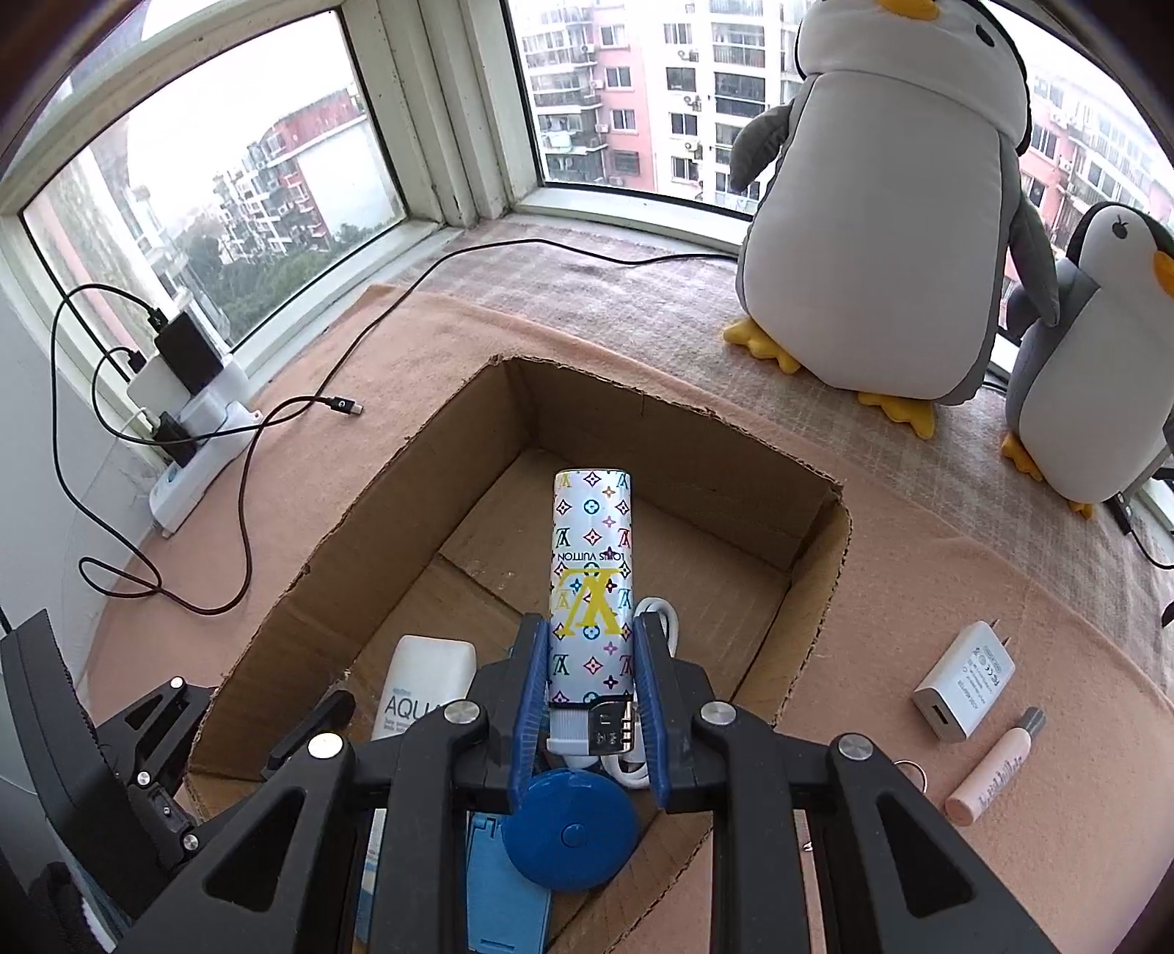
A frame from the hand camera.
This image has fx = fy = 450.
Nudging the white charger plug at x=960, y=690 so it sits further from the image's vertical centre line means moving it which way, right or left? Format: JSON
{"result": "right"}

Suppose the robot spins its wrist half a turn around the camera's viewing axis. Would the white charger plug then appear right or left of the patterned lighter? Format: JSON
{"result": "left"}

